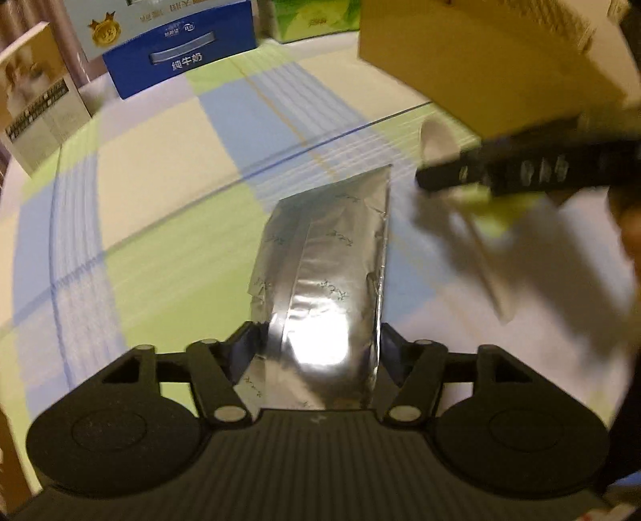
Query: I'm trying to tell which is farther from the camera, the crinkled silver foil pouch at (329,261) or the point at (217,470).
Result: The crinkled silver foil pouch at (329,261) is the more distant one.
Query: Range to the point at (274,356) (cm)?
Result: Looks like 12 cm.
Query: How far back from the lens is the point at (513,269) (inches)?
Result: It's roughly 8 in from the lens.
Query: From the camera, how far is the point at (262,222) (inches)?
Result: Roughly 9 in.
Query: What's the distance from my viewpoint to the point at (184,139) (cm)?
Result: Approximately 28 cm.
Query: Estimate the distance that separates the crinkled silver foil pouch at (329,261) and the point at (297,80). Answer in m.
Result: It comes to 0.30 m.
